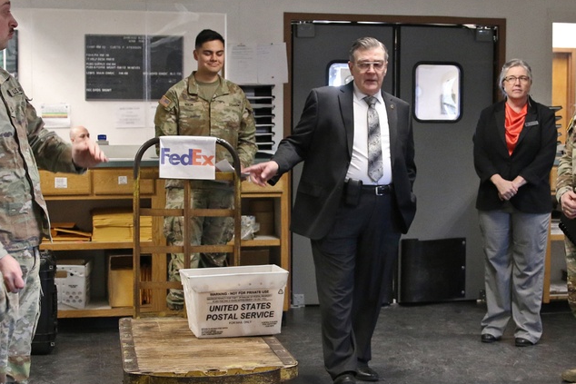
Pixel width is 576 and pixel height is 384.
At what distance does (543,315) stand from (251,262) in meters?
2.07

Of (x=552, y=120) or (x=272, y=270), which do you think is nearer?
(x=272, y=270)

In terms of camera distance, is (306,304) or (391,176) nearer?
(391,176)

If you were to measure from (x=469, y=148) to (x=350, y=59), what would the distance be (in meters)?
2.74

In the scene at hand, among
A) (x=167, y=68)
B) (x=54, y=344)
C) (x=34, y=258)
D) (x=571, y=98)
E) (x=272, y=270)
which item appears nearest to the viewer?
(x=34, y=258)

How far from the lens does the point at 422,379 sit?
15.1 feet

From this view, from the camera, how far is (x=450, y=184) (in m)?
6.88

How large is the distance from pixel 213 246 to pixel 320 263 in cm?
54

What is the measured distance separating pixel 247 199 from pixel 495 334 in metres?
1.94

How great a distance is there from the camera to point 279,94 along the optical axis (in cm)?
657

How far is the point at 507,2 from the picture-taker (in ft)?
22.7

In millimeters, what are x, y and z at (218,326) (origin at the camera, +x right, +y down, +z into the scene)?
(-286, 552, 3770)

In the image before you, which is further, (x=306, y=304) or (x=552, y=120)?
(x=306, y=304)

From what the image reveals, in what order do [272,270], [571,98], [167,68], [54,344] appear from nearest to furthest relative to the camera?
[272,270], [54,344], [167,68], [571,98]

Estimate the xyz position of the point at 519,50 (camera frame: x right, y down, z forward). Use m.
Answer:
(1.73, -1.06, 6.93)

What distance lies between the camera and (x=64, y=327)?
597cm

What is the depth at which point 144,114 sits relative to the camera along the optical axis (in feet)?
21.1

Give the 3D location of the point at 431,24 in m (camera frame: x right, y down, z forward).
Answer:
(1.05, -1.22, 6.80)

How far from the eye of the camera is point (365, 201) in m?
4.29

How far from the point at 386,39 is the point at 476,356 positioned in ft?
8.55

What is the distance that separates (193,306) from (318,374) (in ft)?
4.02

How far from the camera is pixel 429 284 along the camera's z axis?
6.80 meters

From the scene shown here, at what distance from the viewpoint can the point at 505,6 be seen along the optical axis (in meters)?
6.90
